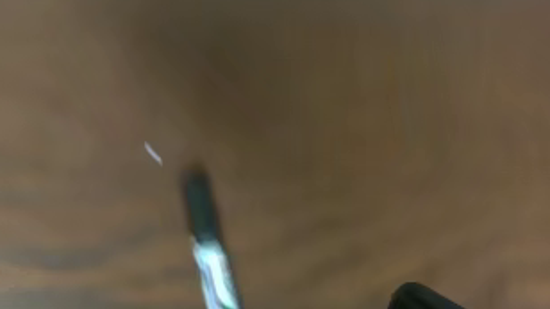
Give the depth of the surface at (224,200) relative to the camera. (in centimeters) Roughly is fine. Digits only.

32

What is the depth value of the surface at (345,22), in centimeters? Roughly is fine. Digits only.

36

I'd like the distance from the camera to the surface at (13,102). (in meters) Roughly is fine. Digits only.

0.29

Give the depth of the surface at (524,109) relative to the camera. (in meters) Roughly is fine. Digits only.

0.39

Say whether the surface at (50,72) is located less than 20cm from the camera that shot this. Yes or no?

No.

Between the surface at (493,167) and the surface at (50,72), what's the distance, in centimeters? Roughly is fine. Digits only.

27

